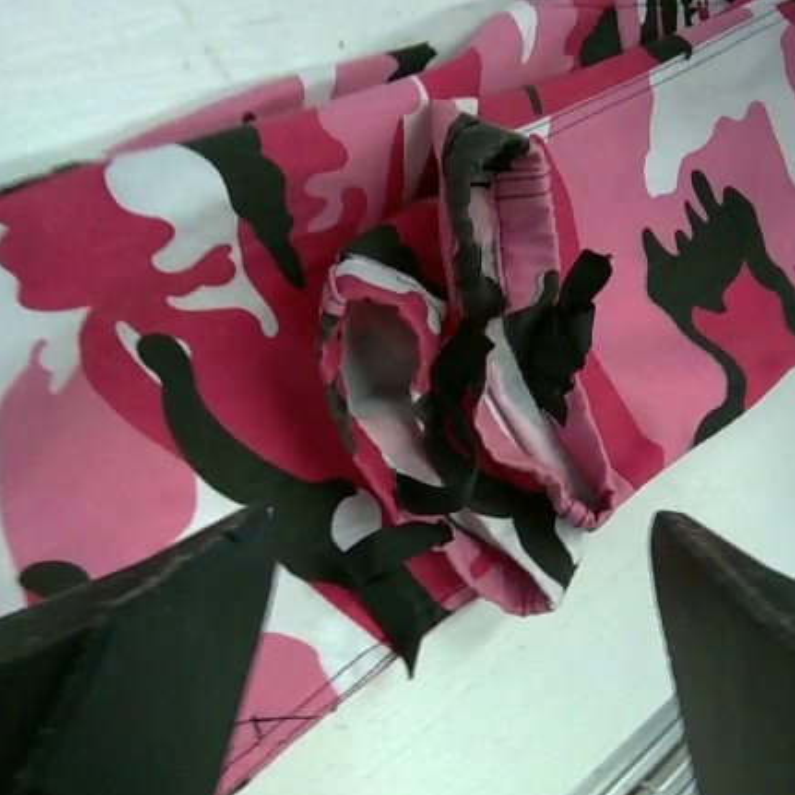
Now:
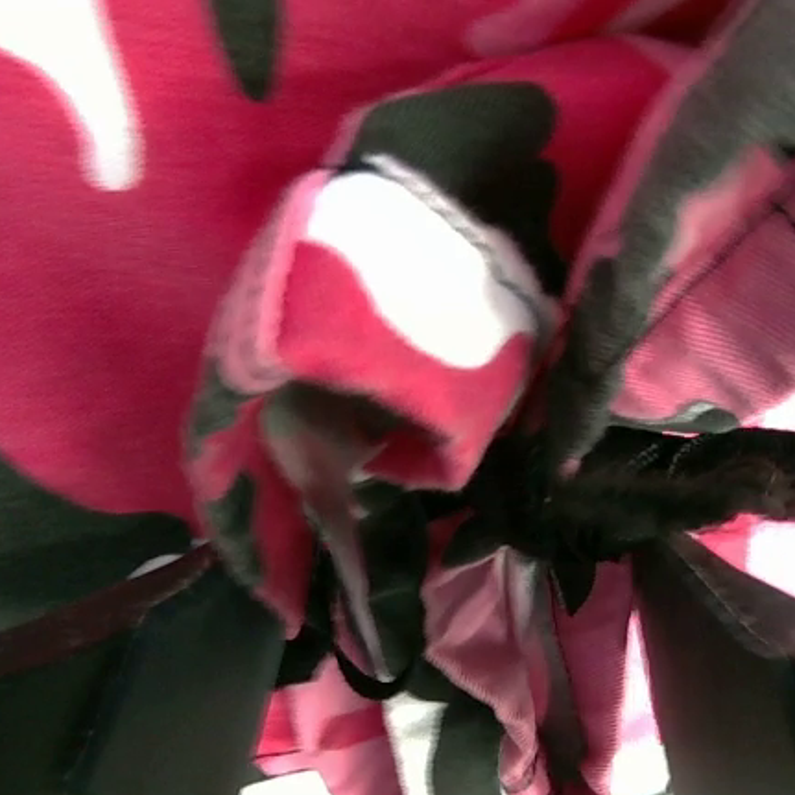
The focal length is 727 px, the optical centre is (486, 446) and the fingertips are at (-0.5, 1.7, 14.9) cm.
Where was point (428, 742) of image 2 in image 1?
[515, 535]
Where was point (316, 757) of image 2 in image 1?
[475, 584]
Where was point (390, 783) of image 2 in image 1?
[512, 567]
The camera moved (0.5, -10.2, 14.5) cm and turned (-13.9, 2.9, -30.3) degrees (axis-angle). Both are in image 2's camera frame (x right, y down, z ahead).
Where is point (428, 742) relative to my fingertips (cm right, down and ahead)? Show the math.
Same point in image 1: (515, 535)
Lens distortion: small
Without the rotation = (515, 535) rotated by (13.9, -2.9, 30.3) degrees = (477, 359)
Shift in y = 359 - 742 = -383 px
Pixels from centre = 359 - 446 = -87 px
Depth = (focal length * move down - pixels from centre * move ahead) / shift = (727 * (-10.2) - (-87) * 14.5) / (-383) = (-7415.4 - (-1261.5)) / (-383) = -6153.9 / (-383) = 16.1 cm
Right of the camera = (x - centre x) * depth / focal length = (428 - 486) * 16.1 / 727 = -1.3 cm
Down from the camera = (y - centre y) * depth / focal length = (742 - 446) * 16.1 / 727 = 6.6 cm
Offset = (right, down, depth) - fingertips = (-1.3, 6.6, 16.1) - (-0.5, 1.7, 14.9) = (-0.8, 4.9, 1.2) cm
Between the fingers? no
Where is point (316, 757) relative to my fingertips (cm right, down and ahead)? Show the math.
Same point in image 1: (475, 584)
Lens distortion: small
Without the rotation = (475, 584) rotated by (13.9, -2.9, 30.3) degrees = (418, 381)
Shift in y = 381 - 757 = -376 px
Pixels from centre = 381 - 446 = -65 px
Depth = (focal length * move down - pixels from centre * move ahead) / shift = (727 * (-10.2) - (-65) * 14.5) / (-376) = (-7415.4 - (-942.5)) / (-376) = -6472.9 / (-376) = 17.2 cm
Right of the camera = (x - centre x) * depth / focal length = (316 - 486) * 17.2 / 727 = -4.0 cm
Down from the camera = (y - centre y) * depth / focal length = (757 - 446) * 17.2 / 727 = 7.4 cm
Offset = (right, down, depth) - fingertips = (-4.0, 7.4, 17.2) - (-0.5, 1.7, 14.9) = (-3.5, 5.7, 2.3) cm
Between the fingers? no
